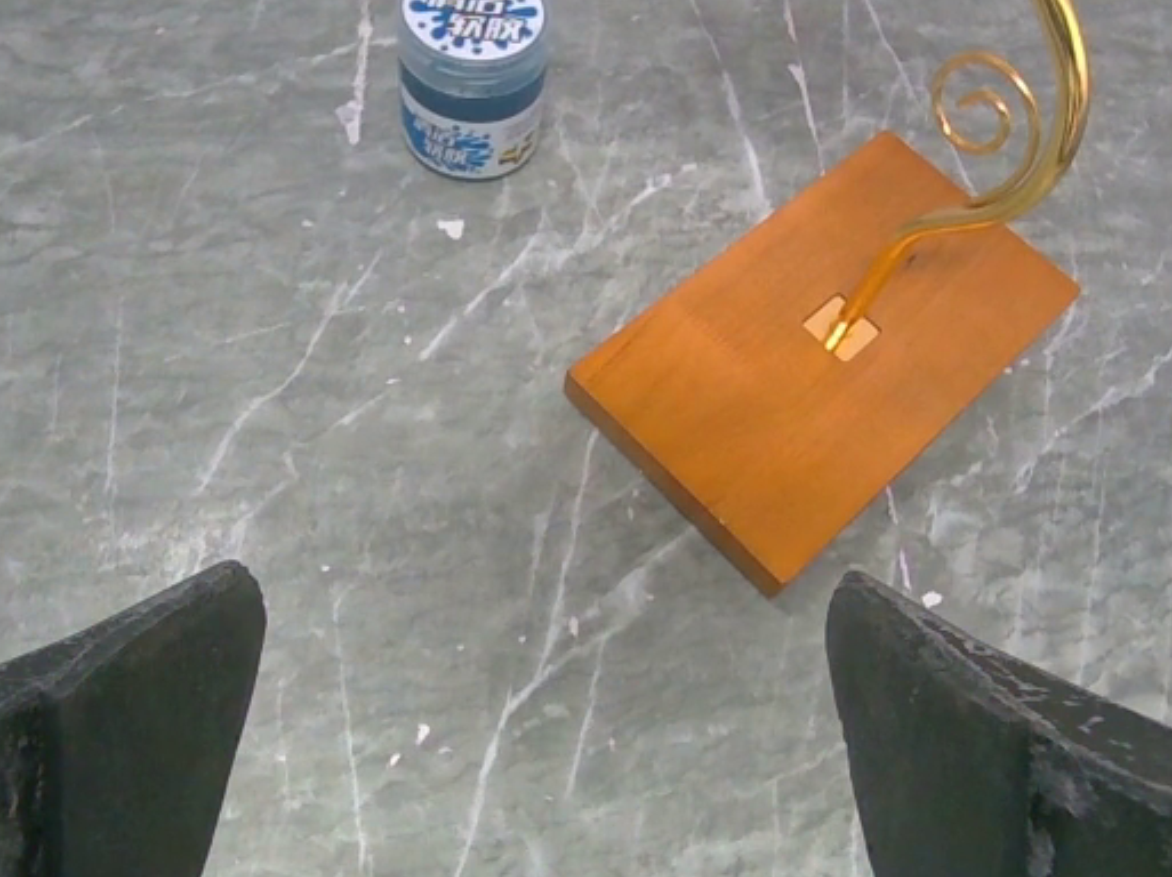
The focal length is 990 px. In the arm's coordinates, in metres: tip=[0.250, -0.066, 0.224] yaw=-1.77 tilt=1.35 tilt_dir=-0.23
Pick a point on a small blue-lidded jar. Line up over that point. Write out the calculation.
Small blue-lidded jar: at (474, 5)
Where the gripper would land: (482, 792)
Gap right in the image ≈ -0.023 m
Gap up in the image ≈ 0.299 m
Image right, in the arm's axes = (cos(yaw), sin(yaw)) = (cos(-1.77), sin(-1.77)) = (-0.198, -0.980)
Image up, in the arm's axes = (-sin(yaw), cos(yaw)) = (0.980, -0.198)
Move = gap right × image right + gap up × image up = -0.023 × (-0.198, -0.980) + 0.299 × (0.980, -0.198) = (0.298, -0.037) m
New position = tip + move = (0.250, -0.066) + (0.298, -0.037) = (0.548, -0.103) m
Distance to move = √(0.298² + (-0.037)²) = 0.300 m
Lined up before moving (within 0.02 m)? 0.300 ≥ 0.02, so no
